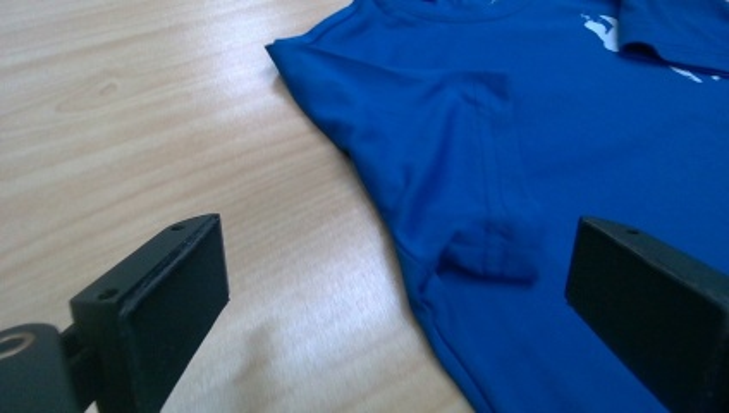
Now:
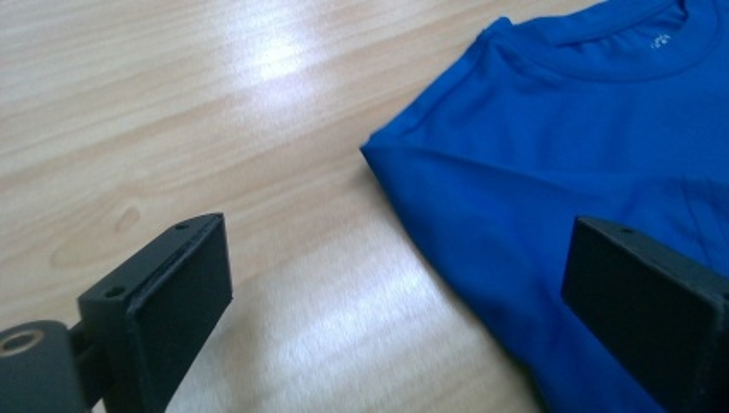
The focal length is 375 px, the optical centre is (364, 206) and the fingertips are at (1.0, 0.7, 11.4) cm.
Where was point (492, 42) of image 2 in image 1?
out of view
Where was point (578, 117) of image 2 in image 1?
[422, 42]
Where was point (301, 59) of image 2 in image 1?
[240, 3]
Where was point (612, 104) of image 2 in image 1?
[447, 35]
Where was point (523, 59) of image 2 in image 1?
[389, 5]
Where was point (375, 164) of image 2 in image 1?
[276, 56]
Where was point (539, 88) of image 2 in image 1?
[399, 24]
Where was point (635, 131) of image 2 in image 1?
[457, 50]
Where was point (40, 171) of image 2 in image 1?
[45, 61]
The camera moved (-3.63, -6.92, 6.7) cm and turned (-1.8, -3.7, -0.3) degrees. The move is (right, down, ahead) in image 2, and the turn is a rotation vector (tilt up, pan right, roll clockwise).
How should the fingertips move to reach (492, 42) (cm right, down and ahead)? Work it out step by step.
Match in image 1: out of view, so can't triangulate
Depth ~ 15.8 cm
Right of the camera = (x - centre x) * depth / focal length = (492 - 364) * 15.8 / 375 = 5.4 cm
Down from the camera = (y - centre y) * depth / focal length = (42 - 206) * 15.8 / 375 = -6.9 cm
From the fingertips = (right, down, depth) - fingertips = (5.4, -6.9, 15.8) - (1.0, 0.7, 11.4) = (4.4, -7.6, 4.4) cm
Between the fingers? no
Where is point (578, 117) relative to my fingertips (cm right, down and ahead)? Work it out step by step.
Match in image 1: (422, 42)
Lens distortion: small
Without the rotation = (422, 42) rotated by (1.8, 3.7, 0.3) degrees = (449, 26)
Shift in x = 449 - 578 = -129 px
Pixels from centre = 449 - 364 = 85 px
Depth = (focal length * move right - pixels from centre * move ahead) / shift = (375 * (-3.63) - 85 * 6.7) / (-129) = (-1361.25 - 569.5) / (-129) = -1930.75 / (-129) = 15.0 cm
Right of the camera = (x - centre x) * depth / focal length = (578 - 364) * 15.0 / 375 = 8.6 cm
Down from the camera = (y - centre y) * depth / focal length = (117 - 206) * 15.0 / 375 = -3.6 cm
From the fingertips = (right, down, depth) - fingertips = (8.6, -3.6, 15.0) - (1.0, 0.7, 11.4) = (7.6, -4.3, 3.6) cm
Between the fingers? no
